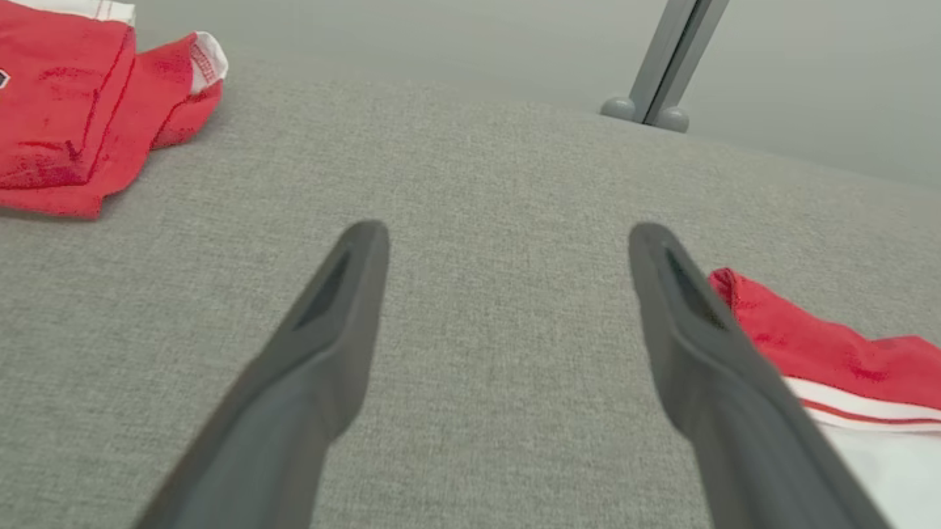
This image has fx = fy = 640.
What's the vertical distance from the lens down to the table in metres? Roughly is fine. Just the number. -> 0.21
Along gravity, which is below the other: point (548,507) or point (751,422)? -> point (548,507)
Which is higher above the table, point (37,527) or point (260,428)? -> point (260,428)
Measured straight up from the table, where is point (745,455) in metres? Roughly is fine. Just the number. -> 0.16
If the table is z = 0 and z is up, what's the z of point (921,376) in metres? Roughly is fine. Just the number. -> 0.02
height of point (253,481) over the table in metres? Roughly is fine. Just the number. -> 0.15
